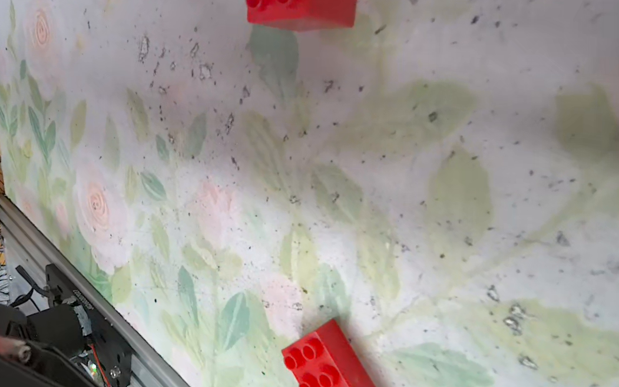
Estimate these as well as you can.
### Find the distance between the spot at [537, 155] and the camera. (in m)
0.173 metres

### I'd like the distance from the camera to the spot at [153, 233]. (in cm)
32.1 centimetres

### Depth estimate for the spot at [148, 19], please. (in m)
0.287 metres

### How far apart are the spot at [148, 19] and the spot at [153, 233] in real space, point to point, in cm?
15.4 centimetres

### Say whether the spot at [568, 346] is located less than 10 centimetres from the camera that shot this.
no

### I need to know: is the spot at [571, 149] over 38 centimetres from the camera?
no

